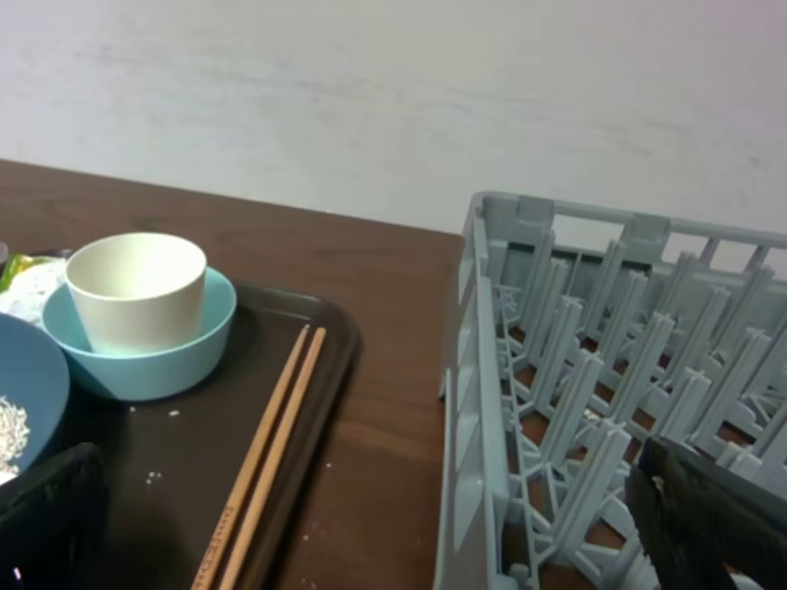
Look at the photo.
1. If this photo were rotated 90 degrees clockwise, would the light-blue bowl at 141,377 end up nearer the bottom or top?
top
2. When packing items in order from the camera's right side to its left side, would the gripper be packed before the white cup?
yes
